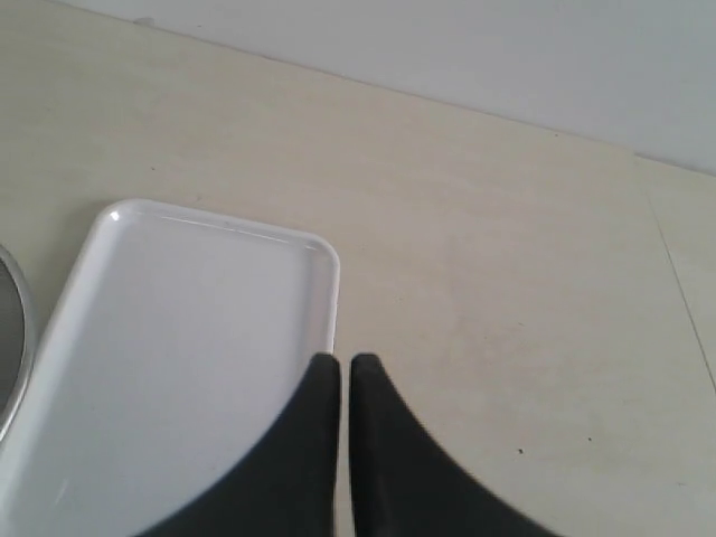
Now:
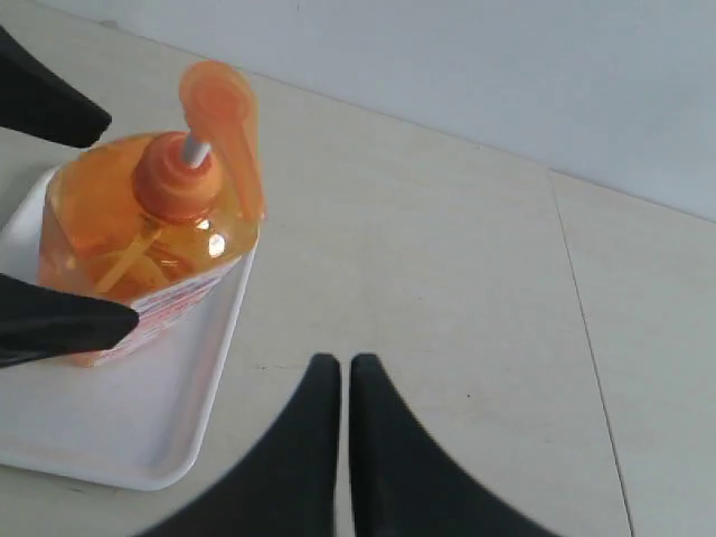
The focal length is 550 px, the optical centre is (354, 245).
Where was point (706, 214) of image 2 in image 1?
out of view
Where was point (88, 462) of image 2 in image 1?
out of view
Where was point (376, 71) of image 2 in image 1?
[444, 57]
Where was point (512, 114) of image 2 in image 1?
[597, 96]
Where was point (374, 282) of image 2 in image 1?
[467, 308]
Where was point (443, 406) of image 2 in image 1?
[563, 453]
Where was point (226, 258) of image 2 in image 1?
hidden
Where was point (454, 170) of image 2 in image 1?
[534, 164]
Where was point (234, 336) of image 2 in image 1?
hidden
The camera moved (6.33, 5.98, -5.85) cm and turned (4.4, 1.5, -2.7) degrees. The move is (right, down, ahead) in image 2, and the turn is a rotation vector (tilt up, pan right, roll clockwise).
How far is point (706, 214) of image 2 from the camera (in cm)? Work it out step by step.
Match in image 1: out of view, so can't triangulate
Estimated depth: about 79.8 cm
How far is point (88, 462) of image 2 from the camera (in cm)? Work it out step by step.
Match in image 1: out of view, so can't triangulate
Estimated depth: about 36.2 cm
